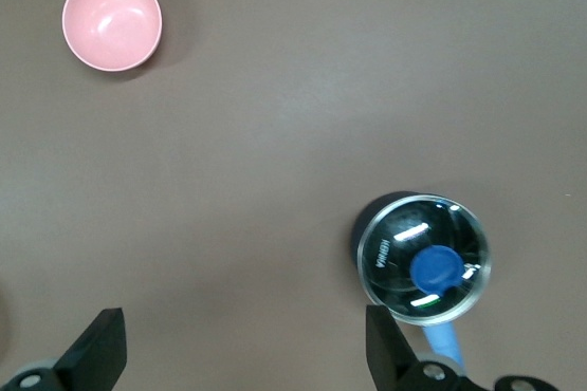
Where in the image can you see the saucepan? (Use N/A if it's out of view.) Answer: (x=424, y=257)
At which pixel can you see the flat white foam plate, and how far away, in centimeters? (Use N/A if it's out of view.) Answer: N/A
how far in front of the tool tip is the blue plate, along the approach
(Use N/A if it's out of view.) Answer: N/A
